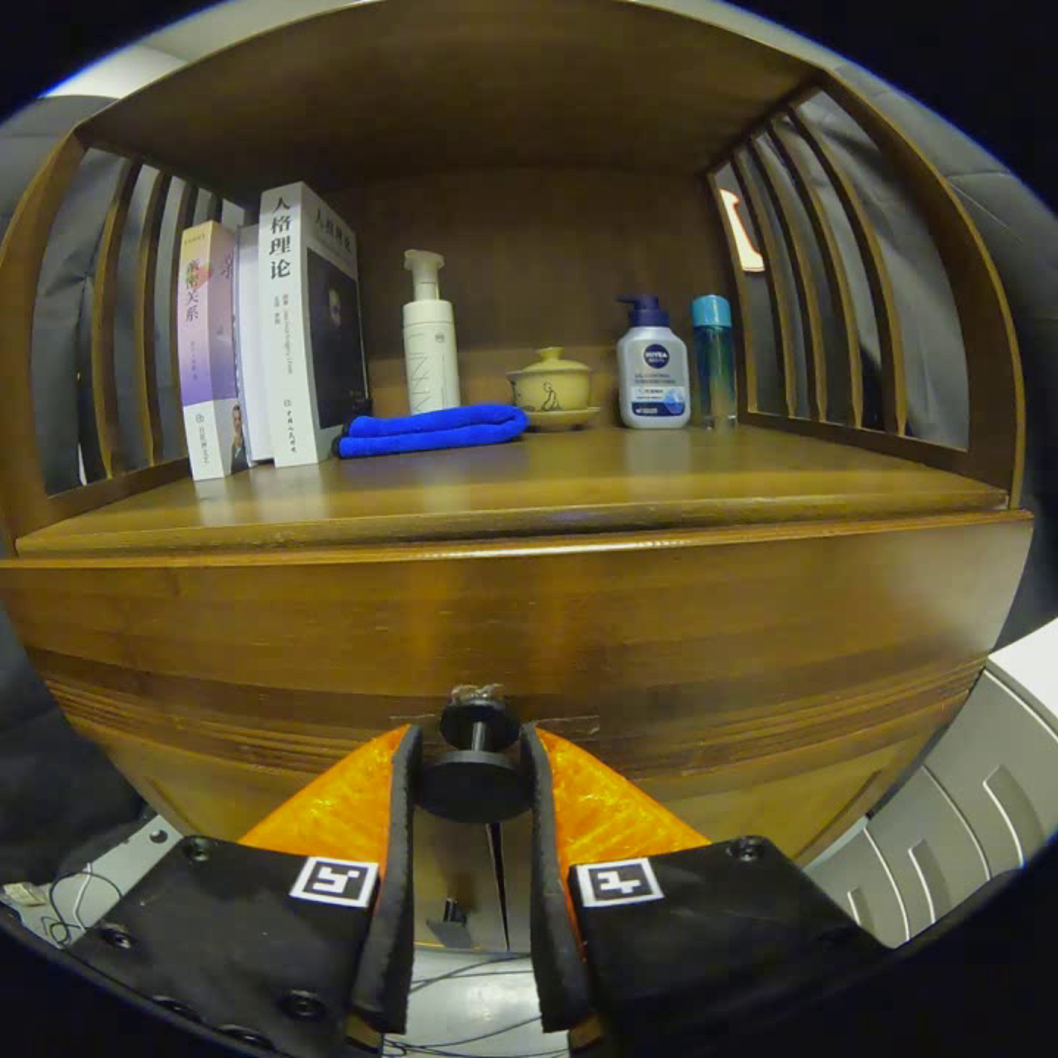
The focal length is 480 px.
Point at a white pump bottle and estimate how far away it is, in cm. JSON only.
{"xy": [429, 341], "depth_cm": 36.0}
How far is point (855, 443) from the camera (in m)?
0.259
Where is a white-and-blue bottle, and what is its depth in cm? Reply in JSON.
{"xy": [653, 368], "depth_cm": 36.6}
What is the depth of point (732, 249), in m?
0.362
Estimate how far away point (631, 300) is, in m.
0.362
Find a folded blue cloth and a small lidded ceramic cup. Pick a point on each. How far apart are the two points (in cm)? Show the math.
Folded blue cloth: pixel (429, 431), depth ≈ 32.8 cm
Small lidded ceramic cup: pixel (553, 384), depth ≈ 37.6 cm
Difference in the image plane ≈ 11.4 cm
Depth difference = 37.6 - 32.8 = 4.8 cm
Straight-line distance = sqrt(difference in the image plane^2 + depth difference^2) = sqrt(11.4^2 + 4.8^2) = 12.4 cm
